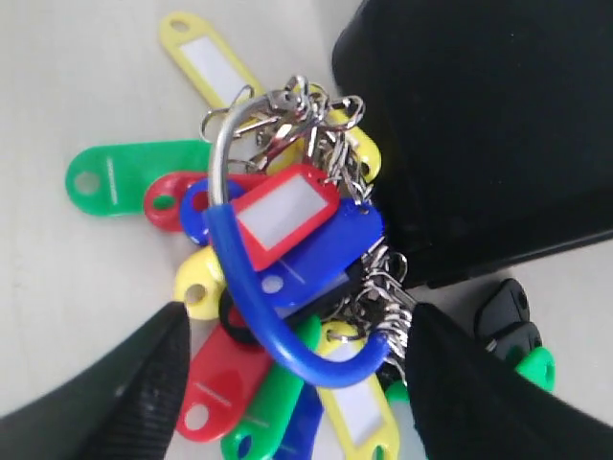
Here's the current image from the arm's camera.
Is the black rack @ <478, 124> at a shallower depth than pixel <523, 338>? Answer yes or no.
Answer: yes
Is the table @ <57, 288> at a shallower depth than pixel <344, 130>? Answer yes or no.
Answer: yes
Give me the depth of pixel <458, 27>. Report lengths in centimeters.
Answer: Roughly 14.8 centimeters.
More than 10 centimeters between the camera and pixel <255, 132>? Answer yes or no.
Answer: yes
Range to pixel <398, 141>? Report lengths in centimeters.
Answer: 16.8 centimeters, roughly.
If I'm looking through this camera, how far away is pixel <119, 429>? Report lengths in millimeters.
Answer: Maybe 72 millimeters.
